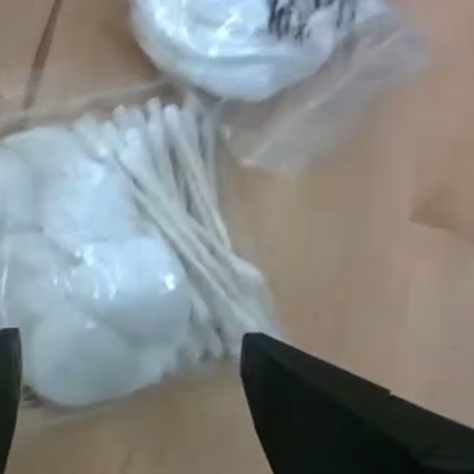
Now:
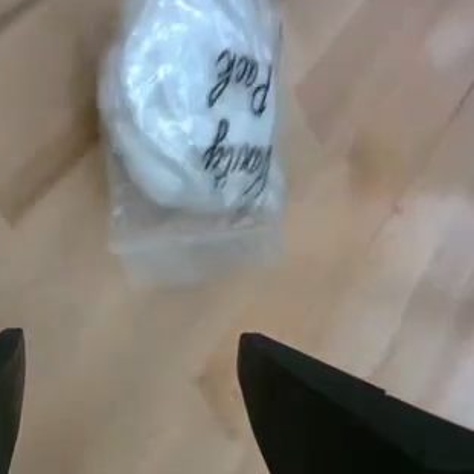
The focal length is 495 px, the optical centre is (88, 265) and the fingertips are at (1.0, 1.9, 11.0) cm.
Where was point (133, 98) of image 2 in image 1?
[174, 35]
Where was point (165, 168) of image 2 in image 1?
[244, 66]
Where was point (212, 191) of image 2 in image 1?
[302, 49]
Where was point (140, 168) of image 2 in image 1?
[223, 83]
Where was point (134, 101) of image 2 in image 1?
[177, 36]
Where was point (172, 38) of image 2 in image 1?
out of view
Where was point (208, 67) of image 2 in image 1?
out of view
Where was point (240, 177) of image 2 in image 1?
[322, 15]
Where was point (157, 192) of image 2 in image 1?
[252, 91]
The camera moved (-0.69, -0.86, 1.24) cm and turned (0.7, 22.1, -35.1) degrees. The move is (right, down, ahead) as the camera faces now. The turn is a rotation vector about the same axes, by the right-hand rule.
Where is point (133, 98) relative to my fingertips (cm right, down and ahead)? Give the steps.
In image 1: (174, 35)
Lens distortion: small
Without the rotation = (174, 35) rotated by (-0.7, -22.1, 35.1) degrees = (104, 83)
Shift in x = 104 − 133 = -29 px
Pixels from centre = 104 − 88 = 16 px
Depth = (focal length × move right − pixels from centre × move ahead) ÷ shift = (495 × (-0.69) − 16 × 1.24) ÷ (-29) = (-341.55 − 19.84) ÷ (-29) = -361.39 ÷ (-29) = 12.5 cm
Right of the camera = (x − centre x) × depth ÷ focal length = (133 − 88) × 12.5 ÷ 495 = 1.1 cm
Down from the camera = (y − centre y) × depth ÷ focal length = (98 − 265) × 12.5 ÷ 495 = -4.2 cm
Offset = (right, down, depth) − fingertips = (1.1, -4.2, 12.5) − (1.0, 1.9, 11.0) = (0.1, -6.1, 1.5) cm
Between the fingers? no
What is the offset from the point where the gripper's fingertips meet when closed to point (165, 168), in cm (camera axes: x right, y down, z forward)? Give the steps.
In image 1: (244, 66)
Lens distortion: small
Without the rotation = (244, 66) rotated by (-0.7, -22.1, 35.1) degrees = (135, 149)
Shift in x = 135 − 165 = -30 px
Pixels from centre = 135 − 88 = 47 px
Depth = (focal length × move right − pixels from centre × move ahead) ÷ shift = (495 × (-0.69) − 47 × 1.24) ÷ (-30) = (-341.55 − 58.28) ÷ (-30) = -399.83 ÷ (-30) = 13.3 cm
Right of the camera = (x − centre x) × depth ÷ focal length = (165 − 88) × 13.3 ÷ 495 = 2.1 cm
Down from the camera = (y − centre y) × depth ÷ focal length = (168 − 265) × 13.3 ÷ 495 = -2.6 cm
Offset = (right, down, depth) − fingertips = (2.1, -2.6, 13.3) − (1.0, 1.9, 11.0) = (1.1, -4.5, 2.3) cm
Between the fingers? no
